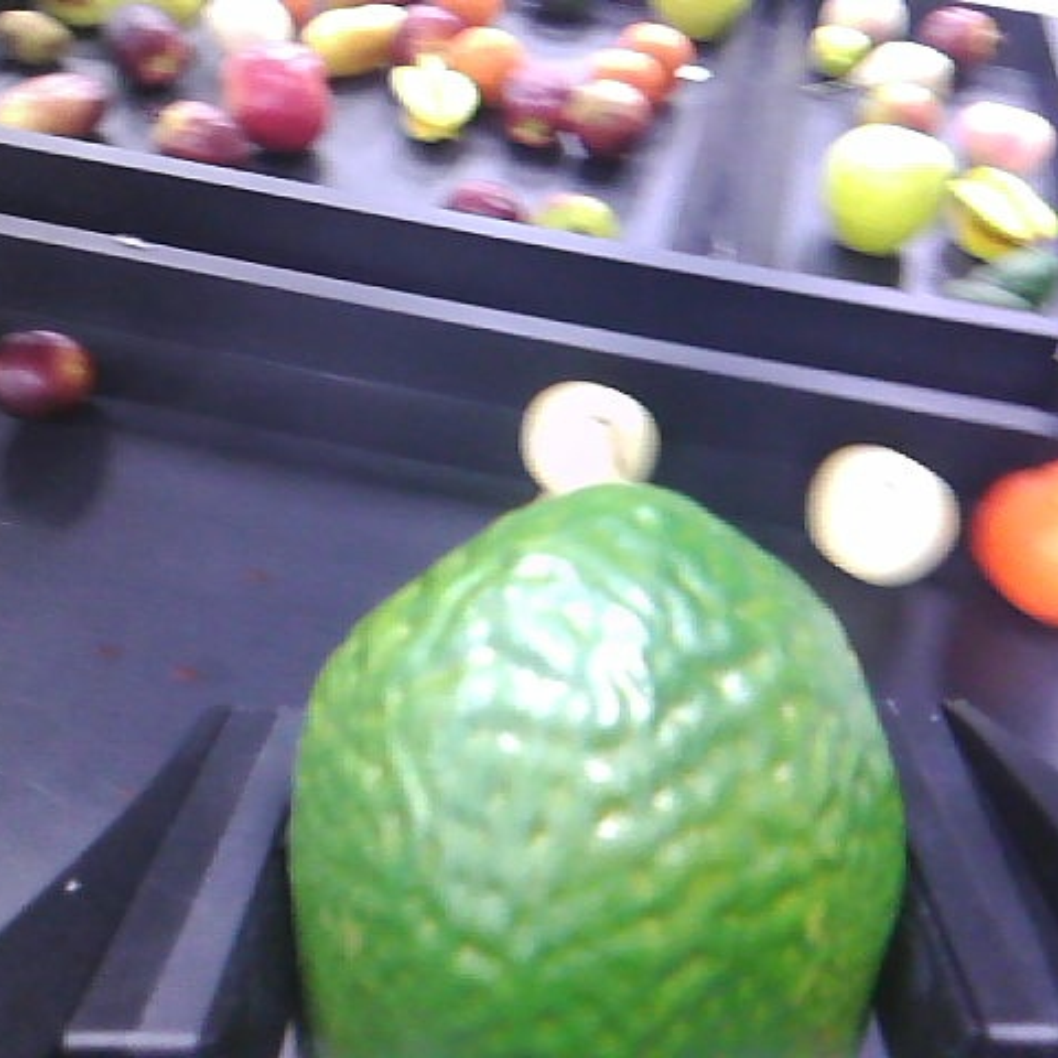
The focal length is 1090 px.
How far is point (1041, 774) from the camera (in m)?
0.106
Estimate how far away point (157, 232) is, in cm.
92.9
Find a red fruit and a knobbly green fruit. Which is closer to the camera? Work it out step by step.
Red fruit: pixel (278, 98), depth ≈ 100.8 cm
Knobbly green fruit: pixel (596, 810), depth ≈ 8.8 cm
Depths: 8.8 < 100.8
Closer: knobbly green fruit
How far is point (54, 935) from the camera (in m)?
0.084
